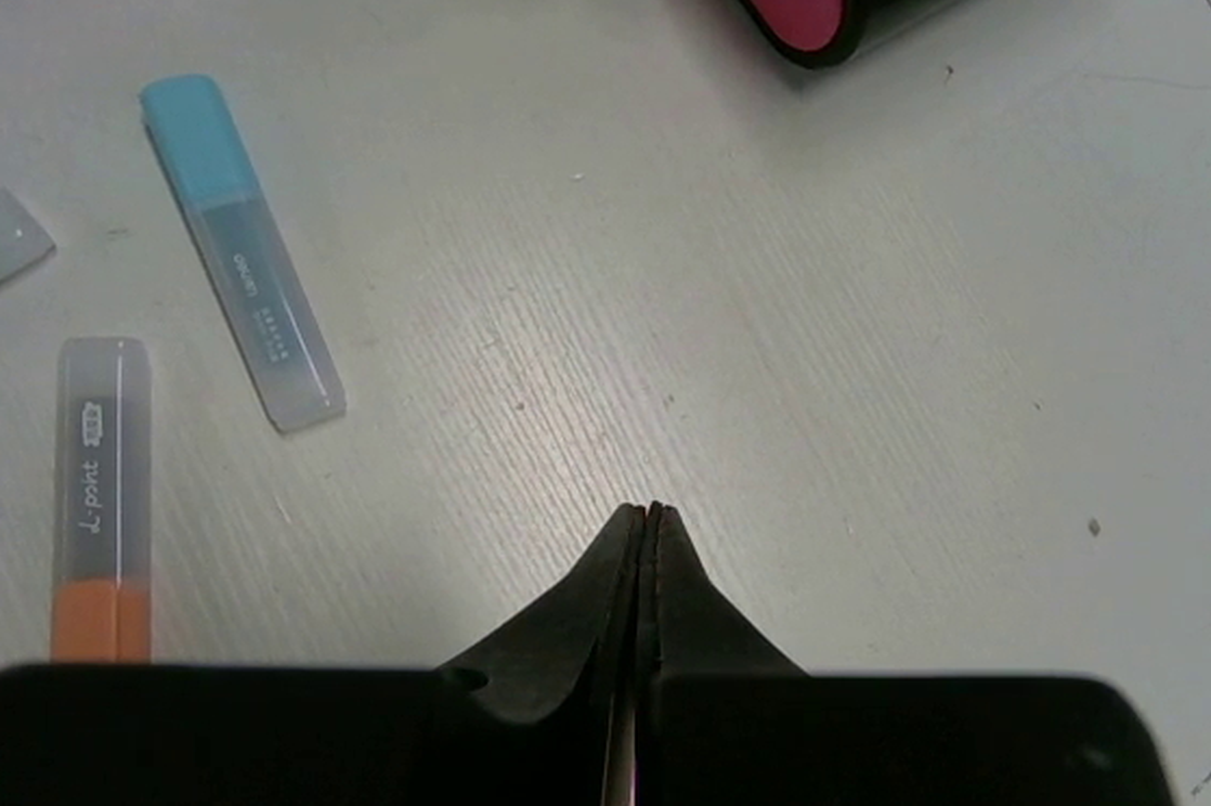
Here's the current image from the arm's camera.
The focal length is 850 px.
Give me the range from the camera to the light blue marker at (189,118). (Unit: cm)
approx. 26 centimetres

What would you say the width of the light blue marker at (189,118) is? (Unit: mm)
approx. 23 millimetres

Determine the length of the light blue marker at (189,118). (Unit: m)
approx. 0.12 metres

